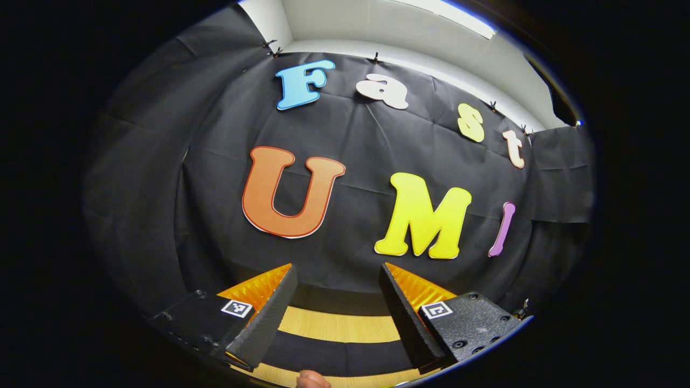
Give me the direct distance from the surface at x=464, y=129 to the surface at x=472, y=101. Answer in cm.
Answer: ~26.8 cm
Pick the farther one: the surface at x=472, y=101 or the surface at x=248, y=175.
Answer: the surface at x=472, y=101
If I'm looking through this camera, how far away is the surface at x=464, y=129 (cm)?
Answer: ~53.4 cm
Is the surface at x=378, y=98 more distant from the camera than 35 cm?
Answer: yes
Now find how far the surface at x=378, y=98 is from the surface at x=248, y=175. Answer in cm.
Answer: ~50.6 cm
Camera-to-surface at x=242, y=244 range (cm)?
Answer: ~45.1 cm
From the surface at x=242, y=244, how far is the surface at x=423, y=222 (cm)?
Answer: ~57.7 cm
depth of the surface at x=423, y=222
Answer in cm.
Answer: ~50.4 cm
